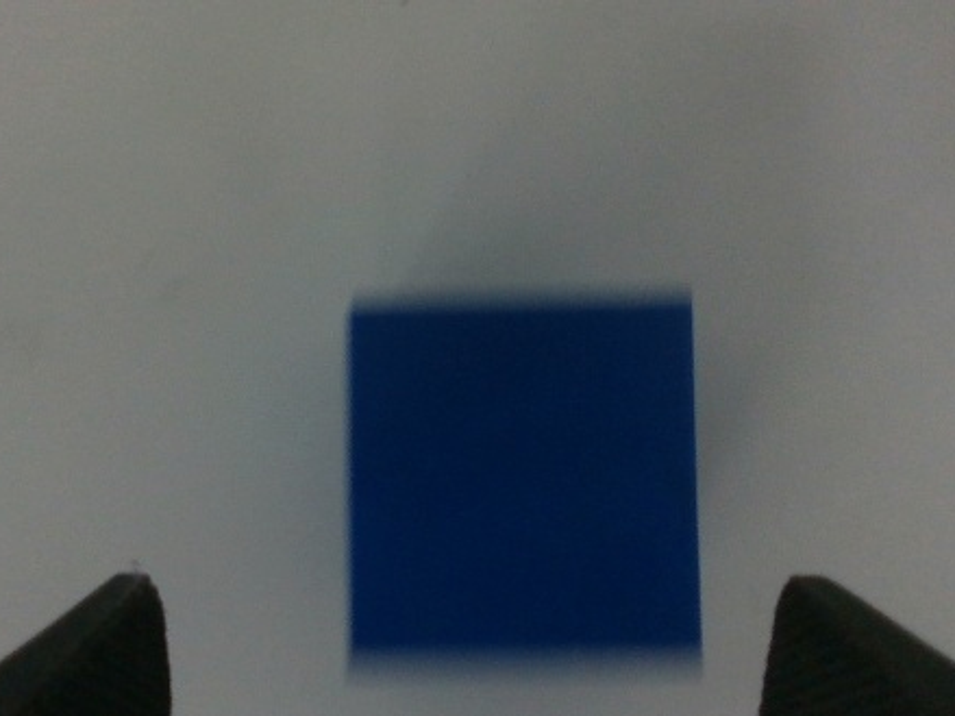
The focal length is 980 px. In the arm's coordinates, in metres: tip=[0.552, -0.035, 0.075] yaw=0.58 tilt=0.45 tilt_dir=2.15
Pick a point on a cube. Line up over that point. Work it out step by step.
Cube: pixel (525, 479)
Spot straight below the gripper: (452, 640)
Gap right in the image ≈ 0.010 m
Gap up in the image ≈ 0.022 m
Image right, in the arm's axes = (cos(yaw), sin(yaw)) = (cos(0.58), sin(0.58)) = (0.836, 0.548)
Image up, in the arm's axes = (-sin(yaw), cos(yaw)) = (-0.548, 0.836)
Move = gap right × image right + gap up × image up = 0.010 × (0.836, 0.548) + 0.022 × (-0.548, 0.836) = (-0.004, 0.024) m
Target = tip + move = (0.552, -0.035) + (-0.004, 0.024) = (0.548, -0.011) m
Distance to move = √((-0.004)² + 0.024²) = 0.024 m
Lined up before moving (within 0.02 m)? 0.024 ≥ 0.02, so no
